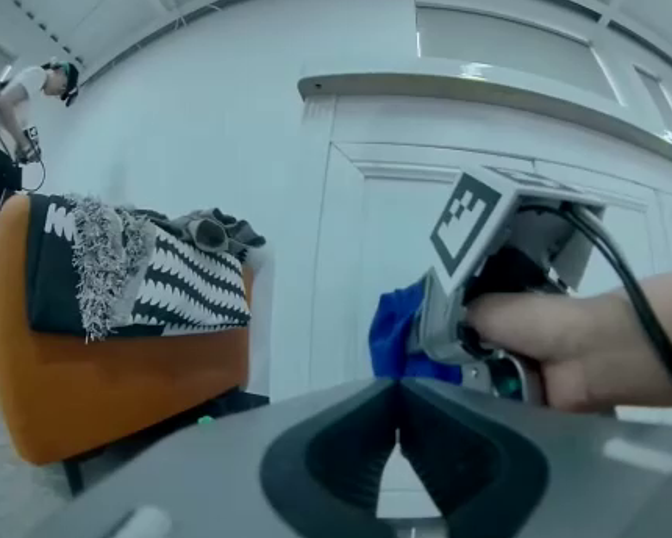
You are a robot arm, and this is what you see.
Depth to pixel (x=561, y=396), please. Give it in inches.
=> Roughly 2.7 inches.
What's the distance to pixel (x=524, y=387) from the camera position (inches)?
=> The camera is 3.2 inches from pixel (x=524, y=387).
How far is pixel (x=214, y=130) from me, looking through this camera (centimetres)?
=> That's 99.8 centimetres.
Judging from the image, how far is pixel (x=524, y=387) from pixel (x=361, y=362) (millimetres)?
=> Approximately 188 millimetres.
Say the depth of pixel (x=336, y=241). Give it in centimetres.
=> Maybe 27.6 centimetres.
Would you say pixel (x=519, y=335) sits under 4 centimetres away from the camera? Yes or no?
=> no
